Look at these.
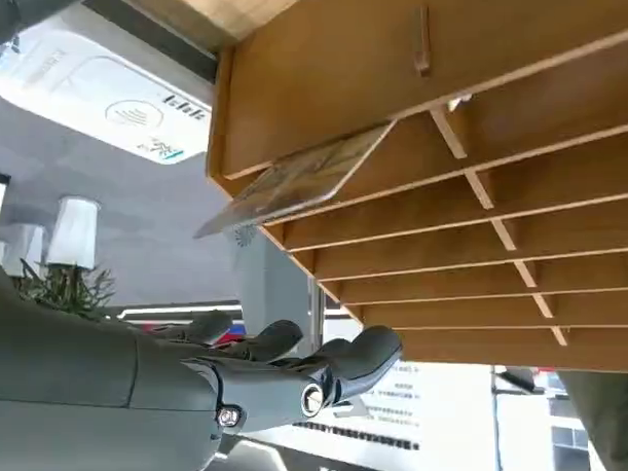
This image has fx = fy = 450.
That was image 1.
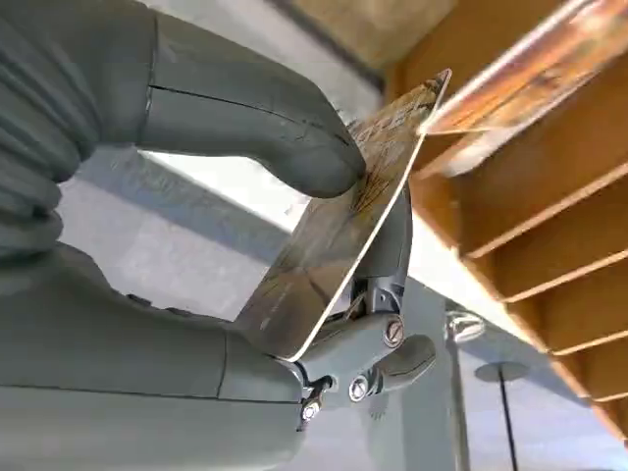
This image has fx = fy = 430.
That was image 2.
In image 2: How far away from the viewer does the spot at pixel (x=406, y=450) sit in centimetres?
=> 108.0
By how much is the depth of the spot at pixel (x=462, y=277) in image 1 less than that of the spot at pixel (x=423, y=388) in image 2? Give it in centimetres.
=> 99.8
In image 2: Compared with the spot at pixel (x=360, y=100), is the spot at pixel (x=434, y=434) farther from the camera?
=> yes
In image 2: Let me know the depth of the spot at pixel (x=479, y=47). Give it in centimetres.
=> 12.8
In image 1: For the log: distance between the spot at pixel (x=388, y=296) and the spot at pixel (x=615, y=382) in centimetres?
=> 68.1
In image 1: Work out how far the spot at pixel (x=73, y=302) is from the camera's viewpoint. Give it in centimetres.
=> 247.1
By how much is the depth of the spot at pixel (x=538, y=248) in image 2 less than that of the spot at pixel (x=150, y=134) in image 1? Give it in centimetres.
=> 10.3
